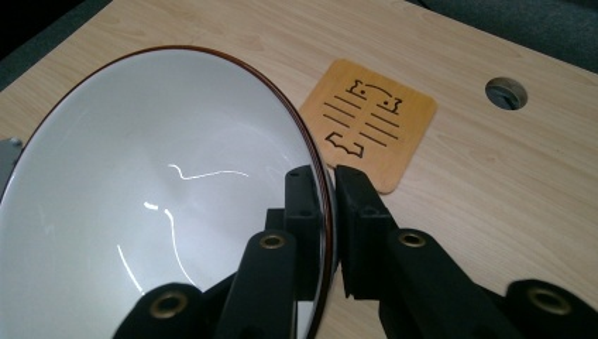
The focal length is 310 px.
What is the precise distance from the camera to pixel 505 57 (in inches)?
15.68

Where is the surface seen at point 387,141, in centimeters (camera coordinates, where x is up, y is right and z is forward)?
(3.1, 10.1, 35.0)

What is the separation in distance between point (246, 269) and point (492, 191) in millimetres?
344

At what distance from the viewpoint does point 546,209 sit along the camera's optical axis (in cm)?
31.7

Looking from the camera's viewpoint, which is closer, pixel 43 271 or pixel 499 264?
pixel 43 271

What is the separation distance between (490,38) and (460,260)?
30.5cm

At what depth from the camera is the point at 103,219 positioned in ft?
0.569

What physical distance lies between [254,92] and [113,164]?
102mm

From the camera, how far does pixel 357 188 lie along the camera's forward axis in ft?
0.293

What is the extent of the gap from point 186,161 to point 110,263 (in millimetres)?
72

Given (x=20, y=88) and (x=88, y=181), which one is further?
(x=20, y=88)

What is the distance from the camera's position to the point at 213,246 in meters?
0.172

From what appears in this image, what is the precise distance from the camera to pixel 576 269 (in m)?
0.294

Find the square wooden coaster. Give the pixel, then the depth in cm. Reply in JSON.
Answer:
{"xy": [370, 119], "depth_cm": 36.2}

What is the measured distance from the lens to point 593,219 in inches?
12.28

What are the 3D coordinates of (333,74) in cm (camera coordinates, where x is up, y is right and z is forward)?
(12.1, 4.5, 38.9)

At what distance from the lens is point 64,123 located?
6.08 inches

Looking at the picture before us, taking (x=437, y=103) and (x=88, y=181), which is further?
(x=437, y=103)
